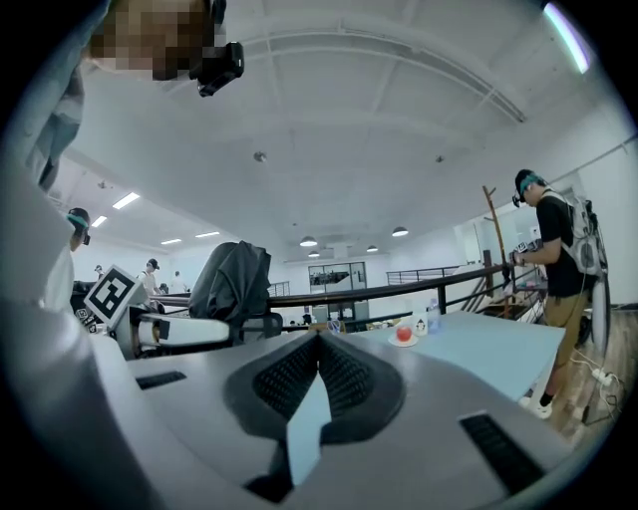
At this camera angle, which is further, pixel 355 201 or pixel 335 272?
pixel 335 272

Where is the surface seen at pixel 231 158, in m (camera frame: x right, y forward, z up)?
(-1.721, 2.364, 1.908)

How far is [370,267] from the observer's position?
6.99 metres

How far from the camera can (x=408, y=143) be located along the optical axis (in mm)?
2385

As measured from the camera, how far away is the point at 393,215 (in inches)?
200.86

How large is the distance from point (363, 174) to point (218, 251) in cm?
387.5

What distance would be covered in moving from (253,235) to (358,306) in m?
6.29

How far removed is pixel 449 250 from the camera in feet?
12.80

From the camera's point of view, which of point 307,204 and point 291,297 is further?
point 307,204

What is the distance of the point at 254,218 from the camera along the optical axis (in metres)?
3.92

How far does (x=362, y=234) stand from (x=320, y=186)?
3508 mm

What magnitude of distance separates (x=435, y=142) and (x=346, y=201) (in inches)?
107.65

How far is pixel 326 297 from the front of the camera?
1011 mm

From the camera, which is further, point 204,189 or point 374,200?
point 374,200

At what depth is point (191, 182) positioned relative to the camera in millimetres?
1786

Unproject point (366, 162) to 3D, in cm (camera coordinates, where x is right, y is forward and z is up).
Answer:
(102.5, 295.0, 209.9)

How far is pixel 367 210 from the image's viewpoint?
4804mm

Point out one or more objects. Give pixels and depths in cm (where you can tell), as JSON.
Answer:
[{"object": "person", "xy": [553, 260]}, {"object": "umbrella", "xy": [230, 279], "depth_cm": 18.9}, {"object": "table", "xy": [479, 343]}]
